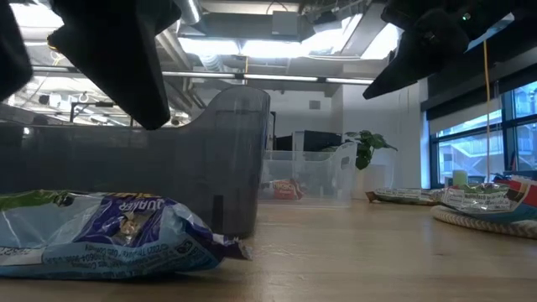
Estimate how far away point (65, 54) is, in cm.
12.8
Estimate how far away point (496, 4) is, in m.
0.32
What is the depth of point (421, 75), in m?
0.33
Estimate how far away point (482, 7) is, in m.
0.32
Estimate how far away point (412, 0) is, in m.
0.32
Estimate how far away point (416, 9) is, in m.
0.34
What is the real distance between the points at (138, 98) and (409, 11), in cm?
35.4
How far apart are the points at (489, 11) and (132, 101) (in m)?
0.40
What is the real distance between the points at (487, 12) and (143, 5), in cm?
37.8
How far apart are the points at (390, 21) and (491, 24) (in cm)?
11.6
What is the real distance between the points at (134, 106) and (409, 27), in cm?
38.6
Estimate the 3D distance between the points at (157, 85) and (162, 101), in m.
0.008
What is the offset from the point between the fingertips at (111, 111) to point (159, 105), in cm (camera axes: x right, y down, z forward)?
0.4, -0.7, 2.8
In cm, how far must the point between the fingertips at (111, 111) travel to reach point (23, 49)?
2.9
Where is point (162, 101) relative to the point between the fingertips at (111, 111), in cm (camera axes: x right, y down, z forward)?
0.5, -0.8, 2.8
